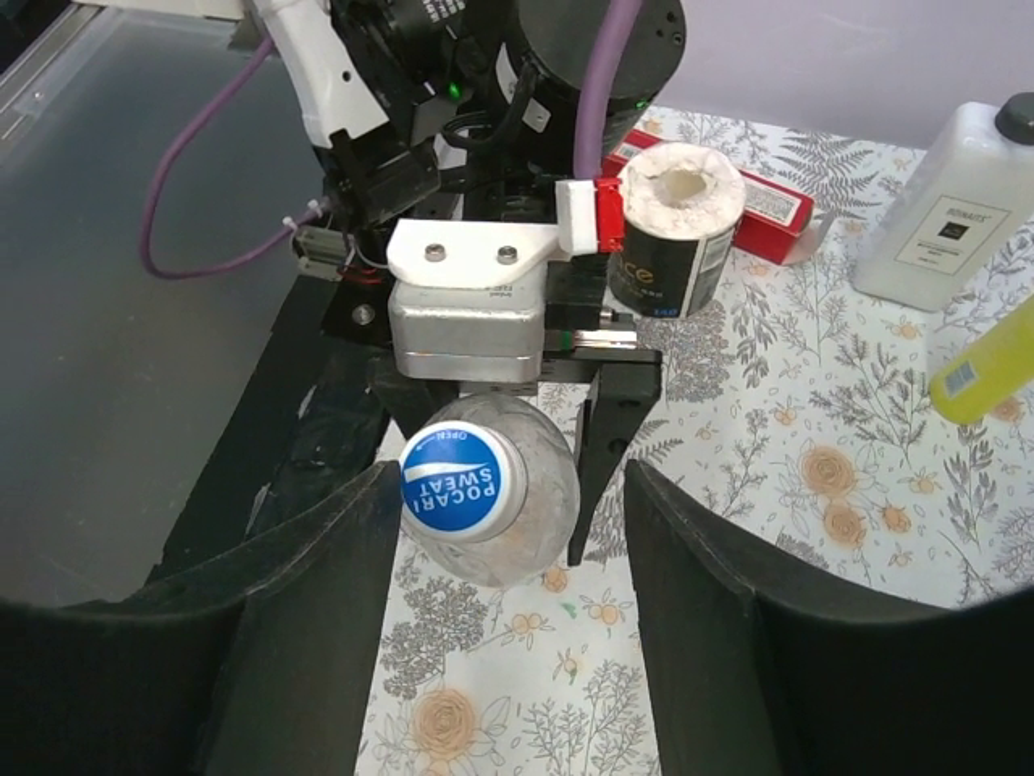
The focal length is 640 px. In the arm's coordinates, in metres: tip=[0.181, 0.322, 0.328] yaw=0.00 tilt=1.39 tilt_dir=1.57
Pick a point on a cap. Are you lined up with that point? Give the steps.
Cap: pixel (464, 476)
Going straight down, the gripper lands at: (511, 480)
Error right in the image ≈ -0.011 m
Error up in the image ≈ 0.000 m
Image right, in the arm's axes = (cos(yaw), sin(yaw)) = (cos(0.00), sin(0.00)) = (1.000, 0.000)
Image up, in the arm's axes = (-sin(yaw), cos(yaw)) = (0.000, 1.000)
Move = error right · image right + error up · image up = -0.011 · (1.000, 0.000) + 0.000 · (0.000, 1.000) = (-0.011, 0.000) m
Target = tip + move = (0.181, 0.322) + (-0.011, 0.000) = (0.170, 0.322) m
Length of the move = √((-0.011)² + 0.000²) = 0.011 m
Lined up (within 0.02 m)? 0.011 < 0.02, so yes
